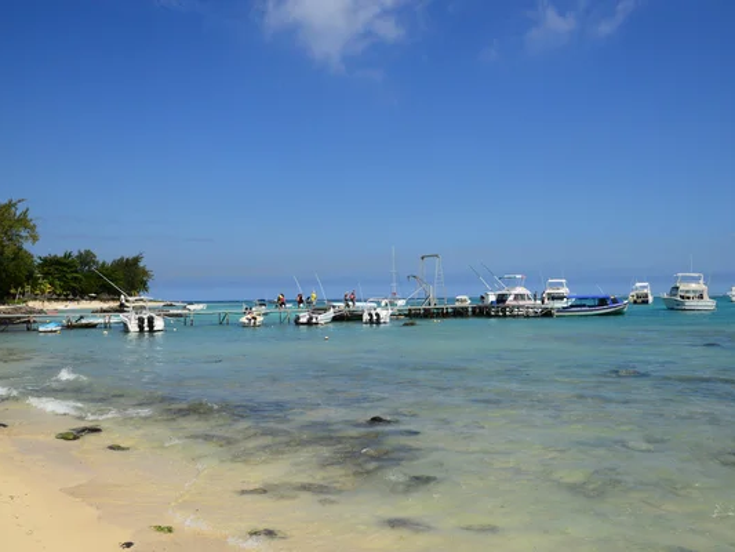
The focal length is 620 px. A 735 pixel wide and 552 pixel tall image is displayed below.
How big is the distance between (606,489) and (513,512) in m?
1.86

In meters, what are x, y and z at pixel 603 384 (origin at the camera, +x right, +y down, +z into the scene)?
(7.57, 3.48, 19.83)

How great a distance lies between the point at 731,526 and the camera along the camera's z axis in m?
7.58

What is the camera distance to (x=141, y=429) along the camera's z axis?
13.3 metres

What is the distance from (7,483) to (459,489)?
21.1 ft

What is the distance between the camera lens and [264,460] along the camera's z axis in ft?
35.1

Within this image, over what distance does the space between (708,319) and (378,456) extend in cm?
6754

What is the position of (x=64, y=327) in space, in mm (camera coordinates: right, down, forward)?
(-26255, 4491, 54723)

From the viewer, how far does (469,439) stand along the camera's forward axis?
39.8 ft

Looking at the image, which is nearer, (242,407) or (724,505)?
(724,505)

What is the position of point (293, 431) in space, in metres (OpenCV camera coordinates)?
(-1.55, 3.23, 13.04)

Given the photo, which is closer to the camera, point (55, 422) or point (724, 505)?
point (724, 505)

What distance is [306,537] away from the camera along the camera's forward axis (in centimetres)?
716

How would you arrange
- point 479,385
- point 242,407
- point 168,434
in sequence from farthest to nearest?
point 479,385 > point 242,407 > point 168,434

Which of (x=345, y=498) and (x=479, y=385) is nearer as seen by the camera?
(x=345, y=498)

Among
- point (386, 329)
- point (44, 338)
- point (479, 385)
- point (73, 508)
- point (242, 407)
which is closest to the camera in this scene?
point (73, 508)

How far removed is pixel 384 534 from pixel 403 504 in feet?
3.74

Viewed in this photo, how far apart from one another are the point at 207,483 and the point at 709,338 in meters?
39.7

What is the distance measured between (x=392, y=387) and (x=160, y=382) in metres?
7.87

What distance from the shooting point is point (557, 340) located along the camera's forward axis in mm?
39699

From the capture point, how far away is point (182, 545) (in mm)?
6787

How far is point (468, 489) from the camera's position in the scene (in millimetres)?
9082

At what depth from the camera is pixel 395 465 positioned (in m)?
10.3
